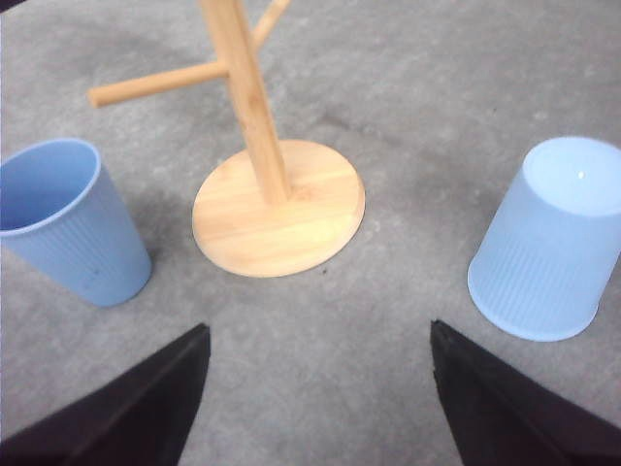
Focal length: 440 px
1. Find the difference in distance from the camera, the spot at pixel (183, 168) versus the spot at pixel (182, 371). No need to be exact.
33 centimeters.
2. Find the difference in distance from the camera, the spot at pixel (384, 428) versus the spot at pixel (87, 406). No need to be exact.
18 centimeters.
3. Find the difference in distance from the camera, the spot at pixel (117, 336) versus the spot at pixel (196, 367). No need to be exact.
21 centimeters.
4. Are the camera and the spot at pixel (101, 251) separated by more than 52 centimeters? Write 1 for yes and 0 for no.
0
